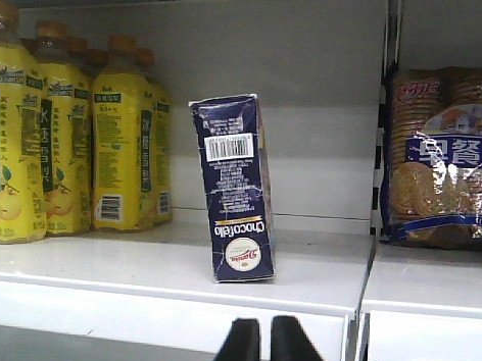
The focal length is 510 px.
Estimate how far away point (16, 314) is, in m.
0.332
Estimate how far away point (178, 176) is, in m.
0.662
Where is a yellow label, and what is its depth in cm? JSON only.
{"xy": [0, 75], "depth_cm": 43.6}
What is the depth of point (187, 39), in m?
0.636
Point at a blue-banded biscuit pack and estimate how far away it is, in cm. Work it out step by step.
Position in the image: (227, 121)
Opposite edges: (223, 97), (249, 279)
Span in the image = sqrt((249 - 223)**2 + (279 - 97)**2) = 184 px
Physical span ~ 11.9 cm
Distance from the camera = focal length * physical span / span in the image = 510 * 11.9 / 184 = 33.0 cm
